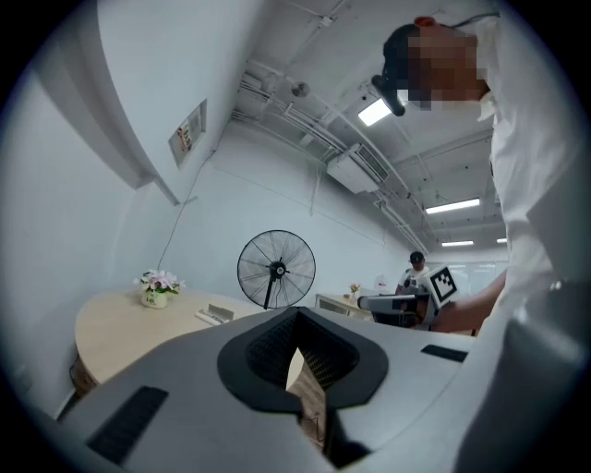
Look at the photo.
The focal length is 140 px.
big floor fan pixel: (277, 269)
